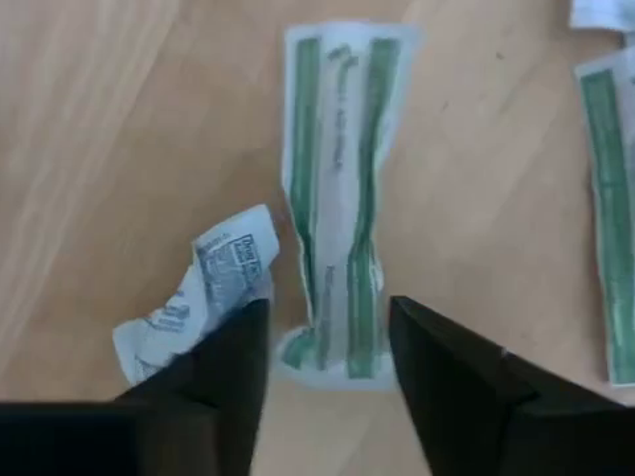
### Depth order question: does the point at [318, 103] come after the point at [502, 370] going away from the camera?
yes

### Give an estimate of the distance between the point at [492, 45] and the point at [318, 103]. I need it in mm.
46mm

### Tell me if the point at [62, 306] is beyond 51mm from the camera.
yes

### Estimate depth: the point at [73, 36]. I need it in mm.
96mm

### What's the depth of the point at [86, 97] in this frame, in mm?
98mm

### Please verify whether the lens is less than 200mm from the point at [492, 45].
yes

### Let me know the depth of the point at [140, 176]. I need it in mm.
102mm

